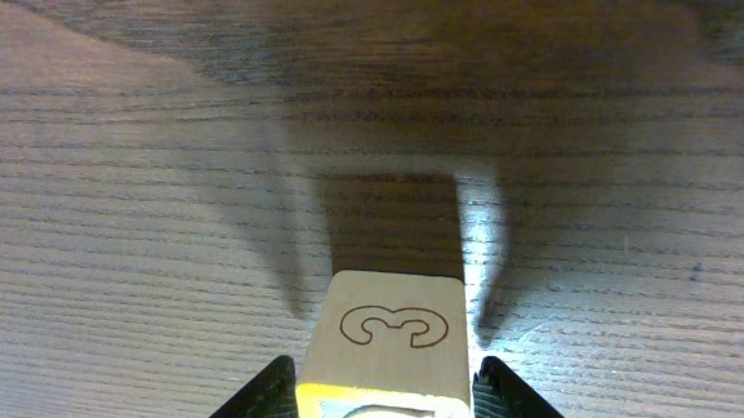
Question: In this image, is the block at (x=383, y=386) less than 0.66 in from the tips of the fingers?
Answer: no

